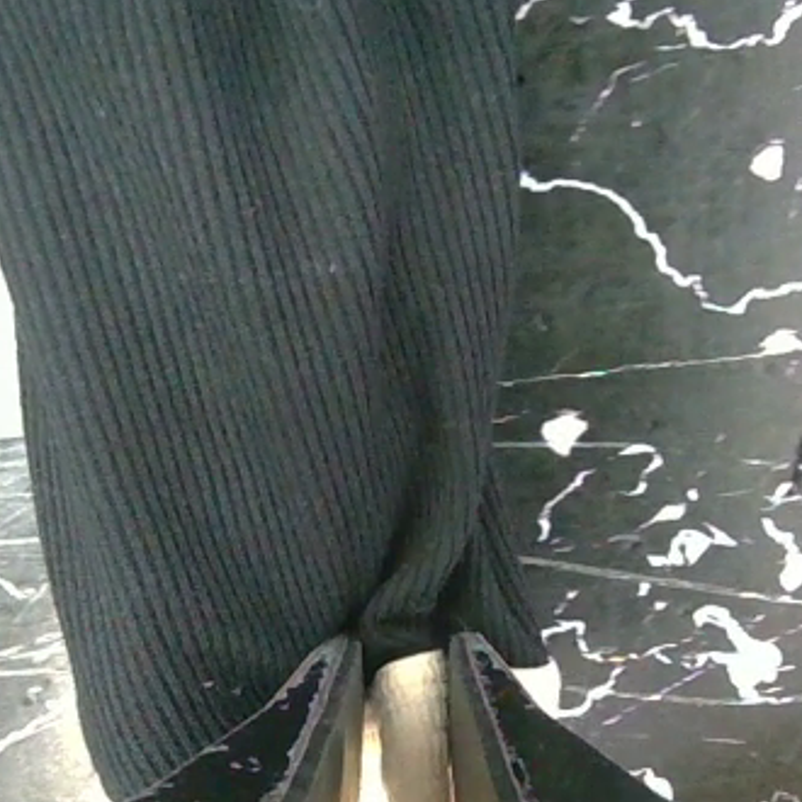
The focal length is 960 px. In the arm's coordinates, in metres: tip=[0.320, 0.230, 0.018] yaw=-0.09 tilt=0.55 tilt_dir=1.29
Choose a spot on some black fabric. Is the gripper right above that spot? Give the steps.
Black fabric: at (241, 137)
Spot straight below the gripper: (394, 649)
Gap right in the picture ~ -0.019 m
Gap up in the picture ~ 0.075 m
Picture right, in the arm's axes = (cos(yaw), sin(yaw)) = (cos(-0.09), sin(-0.09)) = (0.996, -0.090)
Picture up, in the arm's axes = (-sin(yaw), cos(yaw)) = (0.090, 0.996)
Move = gap right * picture right + gap up * picture up = -0.019 * (0.996, -0.090) + 0.075 * (0.090, 0.996) = (-0.012, 0.076) m
Target = tip + move = (0.320, 0.230) + (-0.012, 0.076) = (0.308, 0.306) m
Length of the move = sqrt((-0.012)**2 + 0.076**2) = 0.077 m
Lined up (within 0.02 m)? 0.077 >= 0.02, so no
